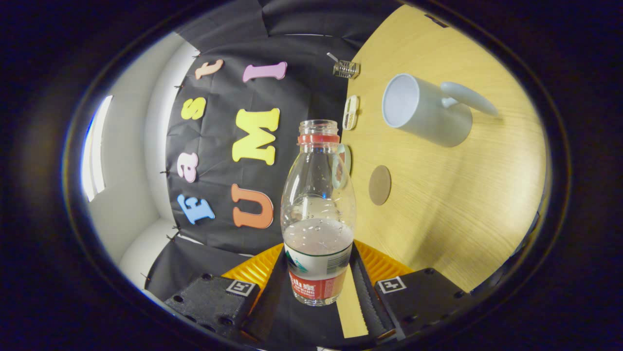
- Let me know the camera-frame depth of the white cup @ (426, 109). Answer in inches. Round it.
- 4 in
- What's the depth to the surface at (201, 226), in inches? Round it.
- 34 in
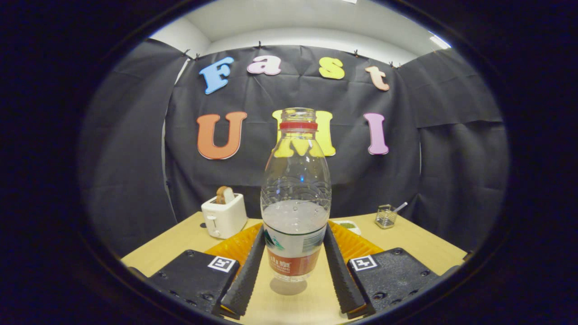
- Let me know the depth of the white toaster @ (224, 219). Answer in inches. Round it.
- 18 in
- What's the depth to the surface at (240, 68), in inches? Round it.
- 29 in
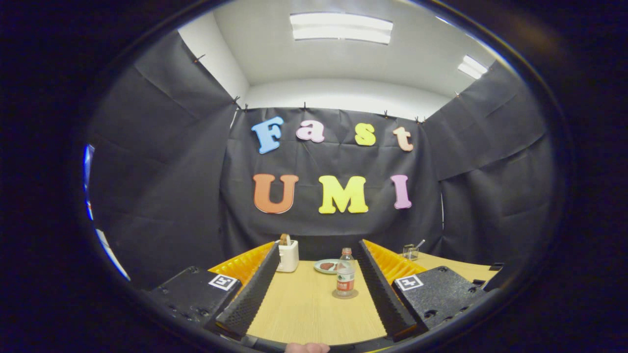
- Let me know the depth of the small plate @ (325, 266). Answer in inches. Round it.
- 29 in
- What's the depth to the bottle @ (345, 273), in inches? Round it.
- 17 in
